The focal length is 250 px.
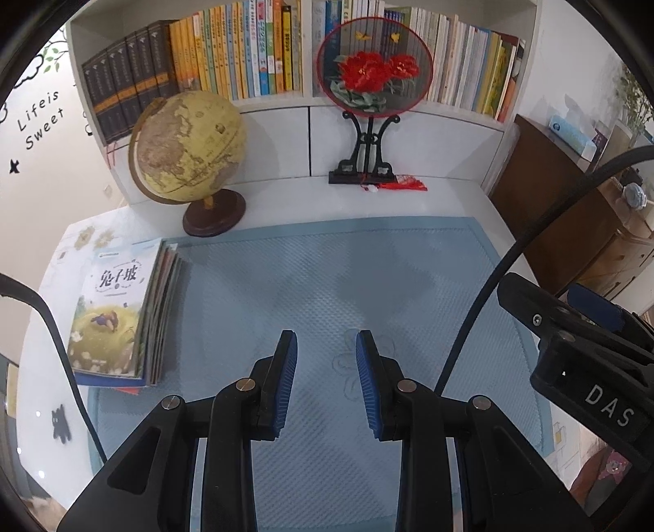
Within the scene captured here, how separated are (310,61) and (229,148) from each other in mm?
216

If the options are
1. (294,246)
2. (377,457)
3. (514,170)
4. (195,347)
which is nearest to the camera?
(377,457)

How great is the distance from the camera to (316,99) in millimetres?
389

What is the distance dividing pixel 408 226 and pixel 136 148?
48.0 cm

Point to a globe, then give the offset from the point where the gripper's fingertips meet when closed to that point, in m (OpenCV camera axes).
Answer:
(188, 152), offset (-0.181, -0.195, 0.141)

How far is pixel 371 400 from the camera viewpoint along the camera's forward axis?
2.99 inches

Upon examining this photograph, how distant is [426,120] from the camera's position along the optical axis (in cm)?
43.0

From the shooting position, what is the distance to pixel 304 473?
223 mm

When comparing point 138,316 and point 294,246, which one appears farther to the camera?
point 294,246

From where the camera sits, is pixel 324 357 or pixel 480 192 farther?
pixel 480 192

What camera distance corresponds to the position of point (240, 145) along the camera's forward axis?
338mm

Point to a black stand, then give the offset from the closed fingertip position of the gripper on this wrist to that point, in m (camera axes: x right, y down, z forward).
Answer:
[368, 151], offset (0.092, -0.283, 0.338)

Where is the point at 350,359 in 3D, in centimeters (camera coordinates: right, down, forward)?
(3.3, 11.0, 30.6)

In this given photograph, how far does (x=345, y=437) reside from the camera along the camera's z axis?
250 millimetres

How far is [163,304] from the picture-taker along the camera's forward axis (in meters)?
0.322

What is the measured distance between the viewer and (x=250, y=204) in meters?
0.485

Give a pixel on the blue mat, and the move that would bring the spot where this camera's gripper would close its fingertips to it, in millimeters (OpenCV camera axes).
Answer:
(335, 270), offset (18, -38, 250)

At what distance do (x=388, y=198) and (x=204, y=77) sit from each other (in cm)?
46.5

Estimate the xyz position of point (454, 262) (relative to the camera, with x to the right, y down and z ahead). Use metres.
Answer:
(0.225, -0.018, 0.394)

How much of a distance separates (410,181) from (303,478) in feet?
1.953
